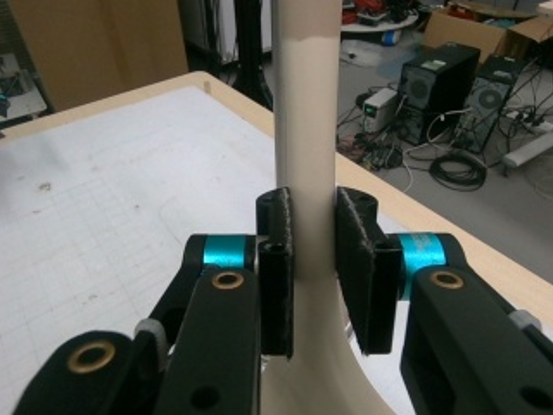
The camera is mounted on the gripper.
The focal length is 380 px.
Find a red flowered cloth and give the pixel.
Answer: I don't see any red flowered cloth in this image.
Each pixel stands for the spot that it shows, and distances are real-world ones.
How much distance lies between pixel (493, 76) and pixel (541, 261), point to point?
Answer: 30.3 in
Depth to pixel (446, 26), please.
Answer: 91.4 in
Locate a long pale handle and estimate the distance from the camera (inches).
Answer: (305, 130), 3.8 in
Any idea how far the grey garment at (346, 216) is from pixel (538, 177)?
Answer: I don't see any grey garment in this image.
